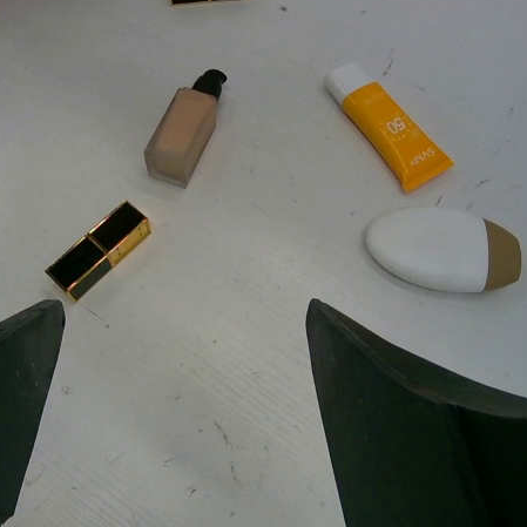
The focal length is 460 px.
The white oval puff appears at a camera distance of 303 mm.
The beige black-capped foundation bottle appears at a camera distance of 333 mm.
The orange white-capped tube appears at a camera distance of 348 mm.
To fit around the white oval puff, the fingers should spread 77 mm.
